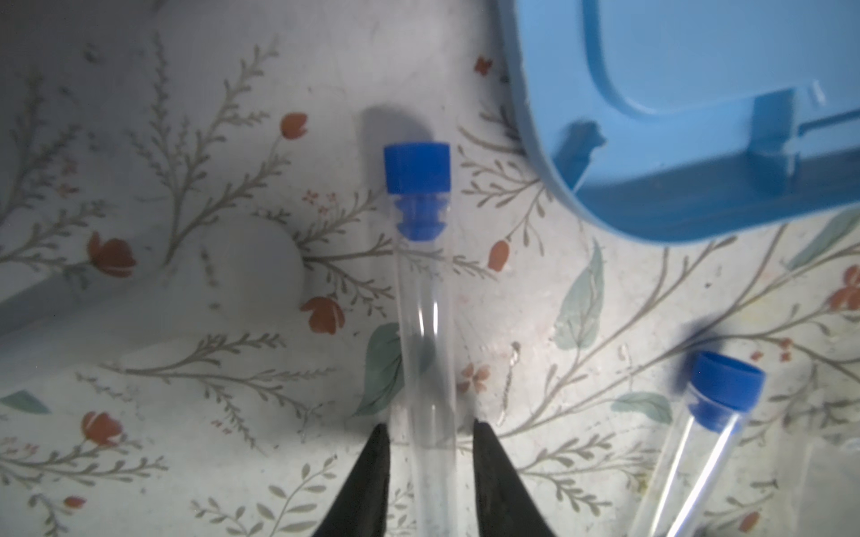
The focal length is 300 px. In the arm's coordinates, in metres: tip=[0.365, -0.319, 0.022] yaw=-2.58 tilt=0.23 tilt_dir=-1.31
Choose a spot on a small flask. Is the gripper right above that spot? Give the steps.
Small flask: pixel (724, 386)
Spot straight below the gripper: (427, 433)
Offset right in the image ≈ 0.086 m
Offset up in the image ≈ 0.019 m
Image right, in the arm's axes = (cos(yaw), sin(yaw)) = (cos(-2.58), sin(-2.58)) = (-0.846, -0.533)
Image up, in the arm's axes = (-sin(yaw), cos(yaw)) = (0.533, -0.846)
Move = offset right × image right + offset up × image up = 0.086 × (-0.846, -0.533) + 0.019 × (0.533, -0.846) = (-0.063, -0.062) m
Goal = tip + move = (0.365, -0.319) + (-0.063, -0.062) = (0.302, -0.381) m
Length of the move = √((-0.063)² + (-0.062)²) = 0.088 m
Lined up (within 0.02 m)? 0.088 ≥ 0.02, so no
